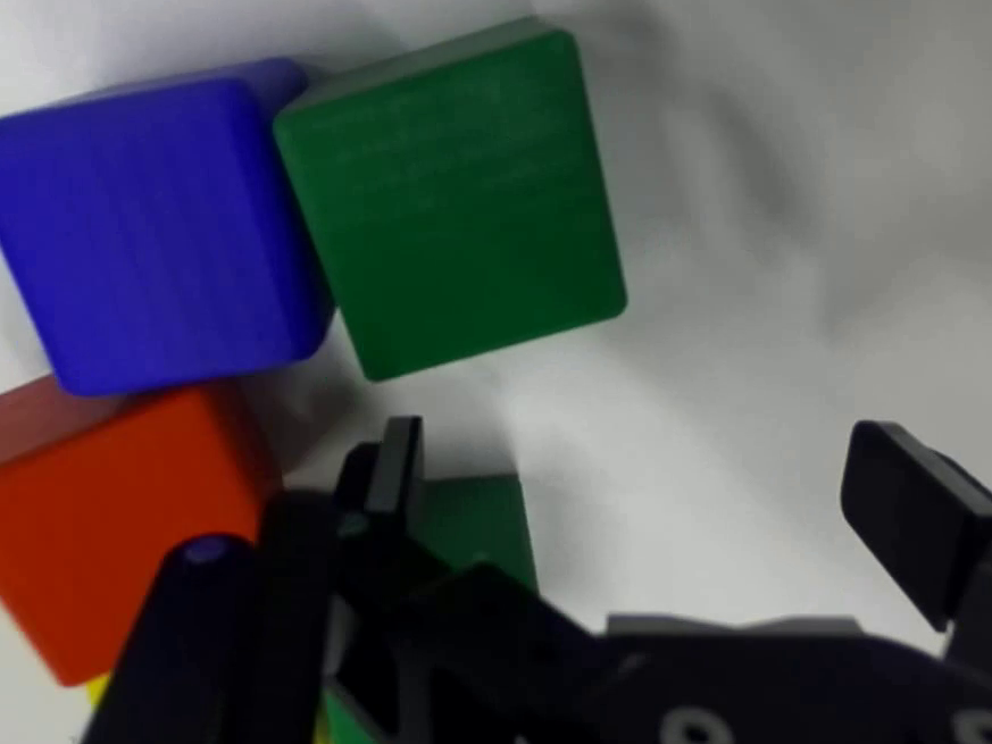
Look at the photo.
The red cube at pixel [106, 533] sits 0.16 meters from the camera.
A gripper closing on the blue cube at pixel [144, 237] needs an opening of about 0.05 meters.
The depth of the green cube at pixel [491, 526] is 0.19 meters.
